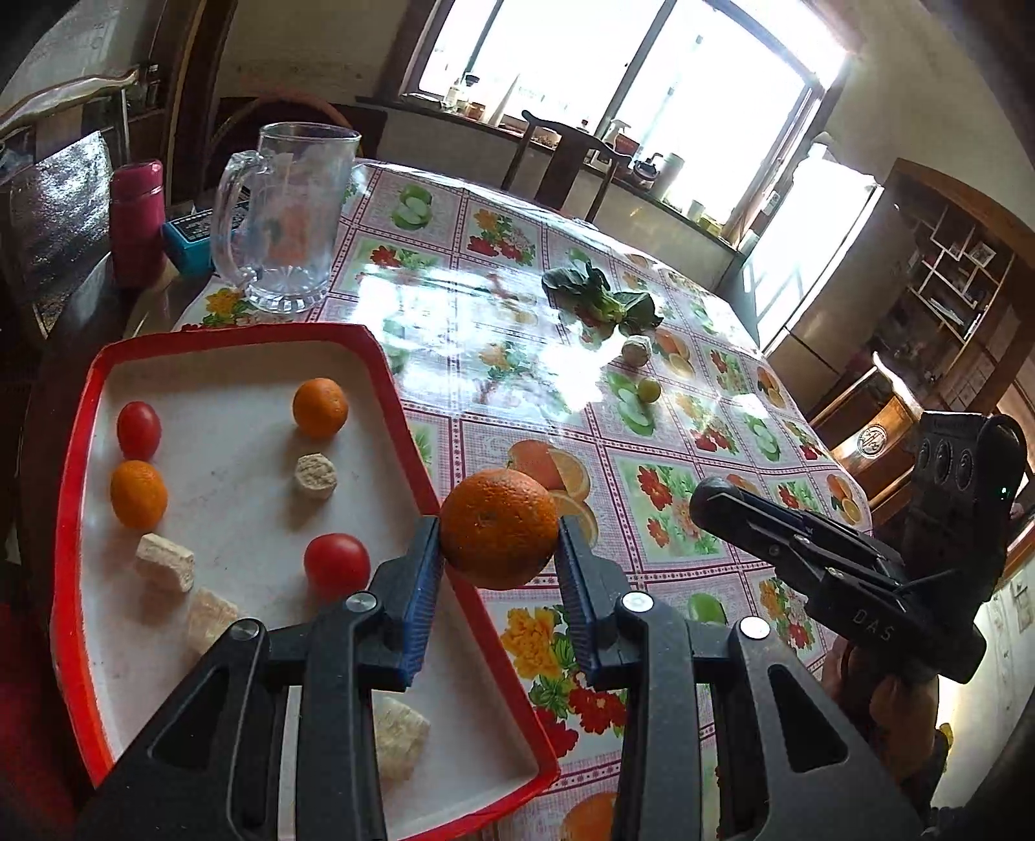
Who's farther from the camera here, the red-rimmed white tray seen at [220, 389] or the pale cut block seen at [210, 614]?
The red-rimmed white tray.

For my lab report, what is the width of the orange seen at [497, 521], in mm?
34 millimetres.

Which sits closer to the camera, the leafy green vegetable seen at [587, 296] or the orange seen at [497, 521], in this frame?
The orange.

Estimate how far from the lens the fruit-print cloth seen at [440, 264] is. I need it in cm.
42.1 centimetres.

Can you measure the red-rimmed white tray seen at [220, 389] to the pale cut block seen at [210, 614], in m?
0.153 metres.

